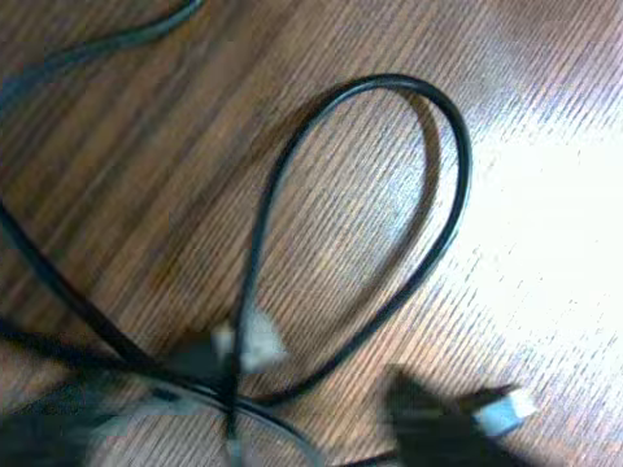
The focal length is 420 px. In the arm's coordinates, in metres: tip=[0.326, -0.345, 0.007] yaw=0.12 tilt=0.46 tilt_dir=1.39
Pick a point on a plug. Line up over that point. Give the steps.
Plug: pixel (505, 409)
Spot straight below the gripper: (240, 363)
Gap right in the image ≈ 0.080 m
Gap up in the image ≈ -0.017 m
Image right, in the arm's axes = (cos(yaw), sin(yaw)) = (cos(0.12), sin(0.12)) = (0.993, 0.120)
Image up, in the arm's axes = (-sin(yaw), cos(yaw)) = (-0.120, 0.993)
Move = gap right × image right + gap up × image up = 0.080 × (0.993, 0.120) + (-0.017) × (-0.120, 0.993) = (0.081, -0.007) m
New position = tip + move = (0.326, -0.345) + (0.081, -0.007) = (0.407, -0.352) m
Length of the move = √(0.081² + (-0.007)²) = 0.081 m
Lined up to begin with (within 0.02 m)? 0.081 ≥ 0.02, so no
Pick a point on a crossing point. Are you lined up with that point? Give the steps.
Crossing point: pixel (232, 397)
Spot straight below the gripper: (240, 363)
Gap right in the image ≈ -0.002 m
Gap up in the image ≈ -0.009 m
Image right, in the arm's axes = (cos(yaw), sin(yaw)) = (cos(0.12), sin(0.12)) = (0.993, 0.120)
Image up, in the arm's axes = (-sin(yaw), cos(yaw)) = (-0.120, 0.993)
Move = gap right × image right + gap up × image up = -0.002 × (0.993, 0.120) + (-0.009) × (-0.120, 0.993) = (-0.001, -0.009) m
New position = tip + move = (0.326, -0.345) + (-0.001, -0.009) = (0.325, -0.354) m
Length of the move = √((-0.001)² + (-0.009)²) = 0.009 m
Lined up (within 0.02 m)? 0.009 < 0.02, so yes
